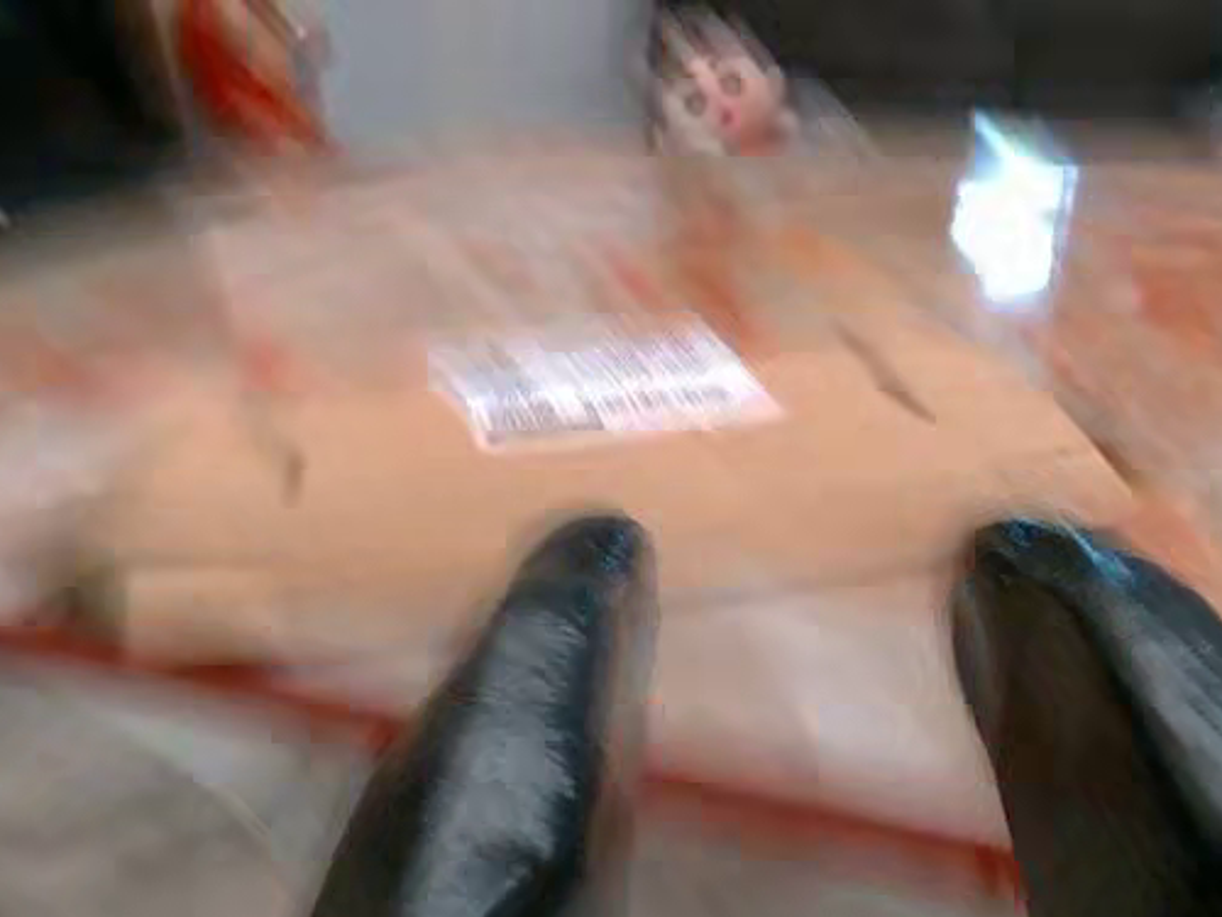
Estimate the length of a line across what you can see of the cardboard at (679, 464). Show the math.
Real size: about 30.2 cm
Opposite edges: (103, 539), (1060, 415)
Apparent size = sqrt((1060 - 103)^2 + (539 - 415)^2) = 965 px
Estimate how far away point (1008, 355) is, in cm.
41.5
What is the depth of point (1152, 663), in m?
0.07
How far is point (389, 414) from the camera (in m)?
0.33
